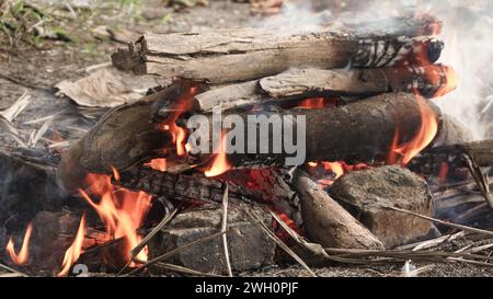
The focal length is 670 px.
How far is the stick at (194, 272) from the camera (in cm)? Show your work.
Edges: (155, 262), (221, 276)
Physical span ≈ 29.3 cm
Apparent span = √((221 − 155)² + (276 − 262)²) = 67 px
Distance = focal length × physical span / apparent span = 670 × 29.3 / 67 = 293.0 cm
